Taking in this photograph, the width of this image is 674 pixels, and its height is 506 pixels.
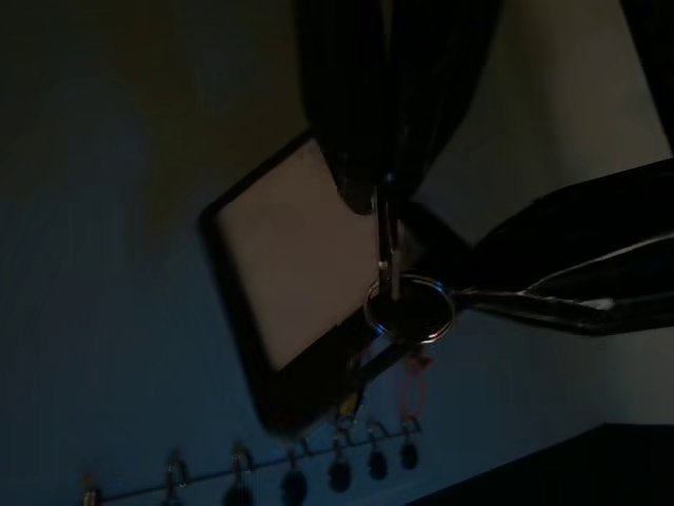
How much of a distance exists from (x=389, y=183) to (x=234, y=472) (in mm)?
242

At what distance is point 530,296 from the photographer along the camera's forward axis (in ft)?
0.28

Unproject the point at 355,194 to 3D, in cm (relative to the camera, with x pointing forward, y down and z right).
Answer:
(9.0, -1.4, 0.3)

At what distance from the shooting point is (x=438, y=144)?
76mm

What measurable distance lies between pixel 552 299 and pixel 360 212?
1.78 inches

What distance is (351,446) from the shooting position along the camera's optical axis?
1.027ft

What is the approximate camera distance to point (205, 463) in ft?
0.82

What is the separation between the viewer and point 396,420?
1.131 feet

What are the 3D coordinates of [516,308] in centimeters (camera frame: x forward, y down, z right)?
(9.1, 1.1, 3.8)

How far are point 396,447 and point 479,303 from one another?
0.28m

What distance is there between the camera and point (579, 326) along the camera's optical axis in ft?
0.29

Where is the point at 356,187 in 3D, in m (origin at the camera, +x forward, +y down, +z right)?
(0.087, -0.015, 0.003)

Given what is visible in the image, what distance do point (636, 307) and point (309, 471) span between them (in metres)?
0.26

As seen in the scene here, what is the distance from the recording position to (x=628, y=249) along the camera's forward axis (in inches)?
3.14

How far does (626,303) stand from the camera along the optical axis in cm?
8.1

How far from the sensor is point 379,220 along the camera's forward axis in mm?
97

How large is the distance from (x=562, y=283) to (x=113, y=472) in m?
0.24

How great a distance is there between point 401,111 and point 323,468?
28.7 centimetres
